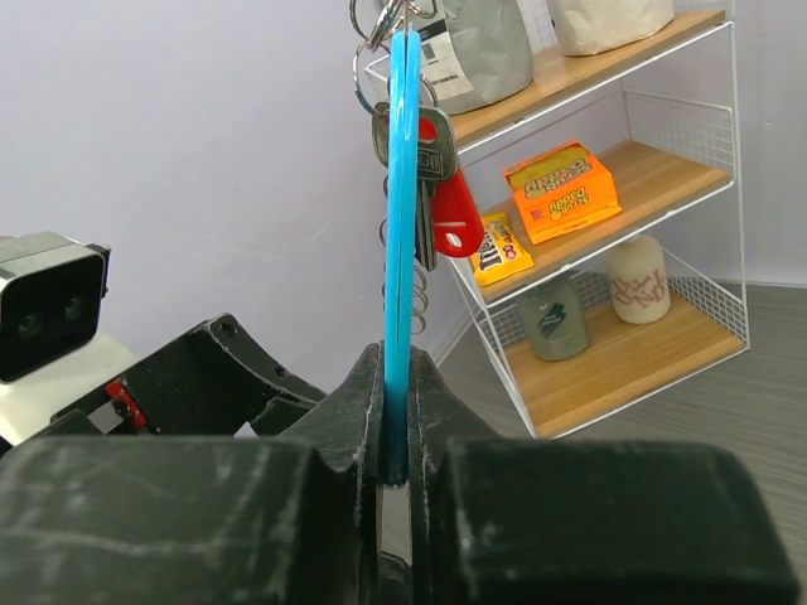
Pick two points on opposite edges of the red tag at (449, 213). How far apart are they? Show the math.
Physical span ≈ 1.3 cm
Endpoints: (433, 215), (477, 211)
Span in the image = √((477 − 433)² + (215 − 211)²) = 44 px
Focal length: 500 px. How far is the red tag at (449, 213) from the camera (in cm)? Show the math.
Depth = focal length × physical span ÷ span in the image = 500 × 1.3 ÷ 44 = 14.8 cm
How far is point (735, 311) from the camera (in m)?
0.667
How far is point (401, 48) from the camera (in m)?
0.093
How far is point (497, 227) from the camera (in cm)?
59.1
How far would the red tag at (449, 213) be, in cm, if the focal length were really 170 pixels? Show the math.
Depth = focal length × physical span ÷ span in the image = 170 × 1.3 ÷ 44 = 5.0 cm
